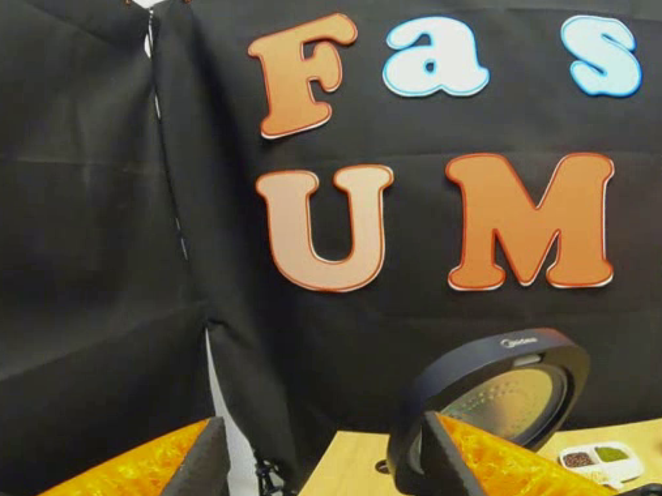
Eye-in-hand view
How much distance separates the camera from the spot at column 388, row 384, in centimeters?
96.0 centimeters

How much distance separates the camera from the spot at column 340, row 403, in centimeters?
103.8 centimeters

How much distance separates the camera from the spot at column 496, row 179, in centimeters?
81.7 centimeters

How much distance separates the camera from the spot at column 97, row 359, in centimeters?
69.4 centimeters

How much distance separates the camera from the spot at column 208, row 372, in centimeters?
107.7 centimeters

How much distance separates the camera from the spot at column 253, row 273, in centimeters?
107.7 centimeters

